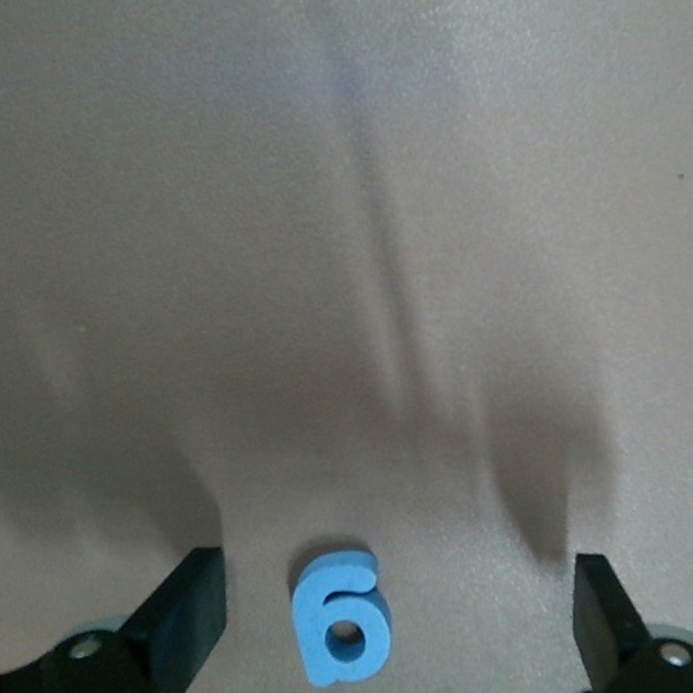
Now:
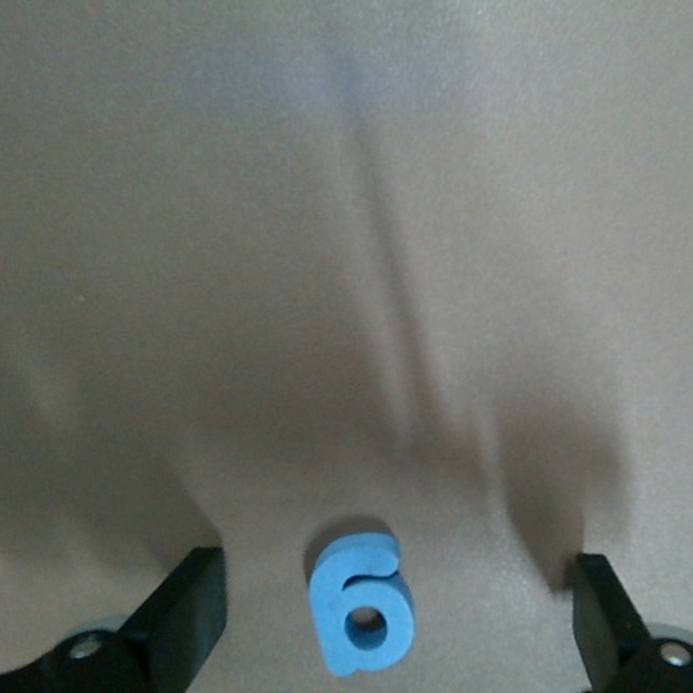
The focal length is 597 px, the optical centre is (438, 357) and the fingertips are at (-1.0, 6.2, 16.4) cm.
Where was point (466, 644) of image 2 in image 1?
[441, 657]
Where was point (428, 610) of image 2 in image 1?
[406, 624]
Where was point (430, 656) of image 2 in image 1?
[406, 668]
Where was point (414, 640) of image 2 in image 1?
[391, 653]
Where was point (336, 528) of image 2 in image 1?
[319, 546]
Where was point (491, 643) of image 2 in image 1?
[465, 655]
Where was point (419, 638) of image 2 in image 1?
[396, 651]
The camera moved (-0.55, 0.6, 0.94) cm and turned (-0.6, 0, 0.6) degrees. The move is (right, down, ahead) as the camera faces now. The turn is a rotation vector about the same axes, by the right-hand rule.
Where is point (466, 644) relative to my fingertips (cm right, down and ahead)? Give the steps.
In image 1: (441, 657)
Lens distortion: small
Without the rotation = (441, 657) rotated by (0.6, 0, -0.6) degrees = (444, 649)
Disparity in x = 444 − 466 = -22 px
Pixels from centre = 444 − 438 = 6 px
Depth = (focal length × move right − pixels from centre × move ahead) ÷ disparity = (597 × (-0.55) − 6 × 0.94) ÷ (-22) = (-328.35 − 5.64) ÷ (-22) = -333.99 ÷ (-22) = 15.2 cm
Right of the camera = (x − centre x) × depth ÷ focal length = (466 − 438) × 15.2 ÷ 597 = 0.7 cm
Down from the camera = (y − centre y) × depth ÷ focal length = (644 − 357) × 15.2 ÷ 597 = 7.3 cm
Offset = (right, down, depth) − fingertips = (0.7, 7.3, 15.2) − (-1.0, 6.2, 16.4) = (1.7, 1.1, -1.2) cm
Between the fingers? maybe
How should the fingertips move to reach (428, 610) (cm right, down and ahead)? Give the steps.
In image 1: (406, 624)
Lens distortion: small
Without the rotation = (406, 624) rotated by (0.6, 0, -0.6) degrees = (409, 617)
Disparity in x = 409 − 428 = -19 px
Pixels from centre = 409 − 438 = -29 px
Depth = (focal length × move right − pixels from centre × move ahead) ÷ disparity = (597 × (-0.55) − (-29) × 0.94) ÷ (-19) = (-328.35 − (-27.26)) ÷ (-19) = -301.09 ÷ (-19) = 15.8 cm
Right of the camera = (x − centre x) × depth ÷ focal length = (428 − 438) × 15.8 ÷ 597 = -0.3 cm
Down from the camera = (y − centre y) × depth ÷ focal length = (610 − 357) × 15.8 ÷ 597 = 6.7 cm
Offset = (right, down, depth) − fingertips = (-0.3, 6.7, 15.8) − (-1.0, 6.2, 16.4) = (0.7, 0.5, -0.6) cm
Between the fingers? yes
